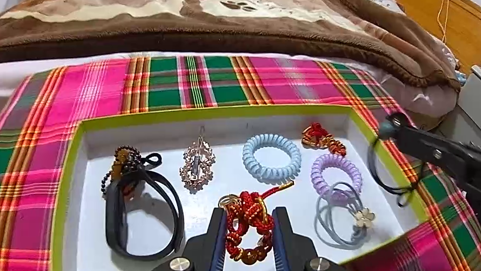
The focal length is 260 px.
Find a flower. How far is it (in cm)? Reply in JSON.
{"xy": [347, 225], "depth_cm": 19.6}
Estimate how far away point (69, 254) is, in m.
0.129
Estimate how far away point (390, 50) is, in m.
0.578
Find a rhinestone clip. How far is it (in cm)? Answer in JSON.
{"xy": [196, 166], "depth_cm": 20.9}
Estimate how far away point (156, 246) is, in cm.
15.9
